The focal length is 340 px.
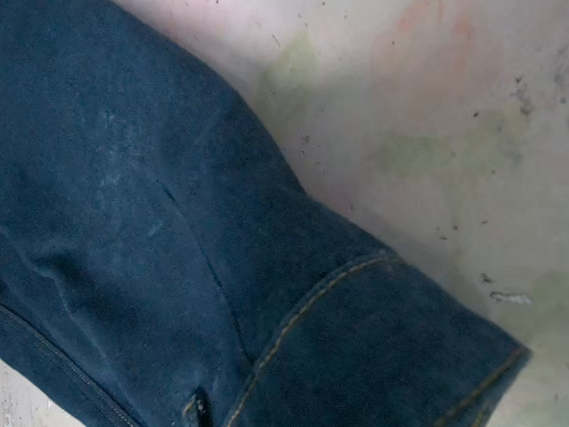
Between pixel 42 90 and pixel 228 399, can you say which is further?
pixel 42 90

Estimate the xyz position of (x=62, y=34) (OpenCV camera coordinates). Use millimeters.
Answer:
(-134, -99, 214)

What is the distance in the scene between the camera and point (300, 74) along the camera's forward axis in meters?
0.162

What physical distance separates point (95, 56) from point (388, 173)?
0.174 meters

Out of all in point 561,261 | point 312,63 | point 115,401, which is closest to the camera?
point 561,261

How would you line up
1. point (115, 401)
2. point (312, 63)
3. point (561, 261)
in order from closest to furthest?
point (561, 261)
point (312, 63)
point (115, 401)

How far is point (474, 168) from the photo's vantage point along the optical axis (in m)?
0.127

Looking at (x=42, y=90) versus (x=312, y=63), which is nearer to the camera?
(x=312, y=63)

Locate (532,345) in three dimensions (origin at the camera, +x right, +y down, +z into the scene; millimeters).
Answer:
(85, 43, 115)

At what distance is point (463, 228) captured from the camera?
0.127m

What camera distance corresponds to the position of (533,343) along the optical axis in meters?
0.115

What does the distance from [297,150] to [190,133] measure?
0.052 m

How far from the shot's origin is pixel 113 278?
0.614 ft

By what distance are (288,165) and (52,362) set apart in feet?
0.809

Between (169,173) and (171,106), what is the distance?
0.031 m

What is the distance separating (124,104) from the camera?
0.187 metres

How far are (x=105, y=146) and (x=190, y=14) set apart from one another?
0.081 metres

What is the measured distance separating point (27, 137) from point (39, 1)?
0.079m

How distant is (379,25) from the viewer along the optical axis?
145 millimetres

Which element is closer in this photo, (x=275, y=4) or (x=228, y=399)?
(x=228, y=399)

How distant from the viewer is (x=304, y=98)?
16.0 cm

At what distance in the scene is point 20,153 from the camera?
23.1cm

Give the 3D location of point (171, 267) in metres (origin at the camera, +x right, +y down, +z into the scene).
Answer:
(-0.057, 0.026, 0.167)
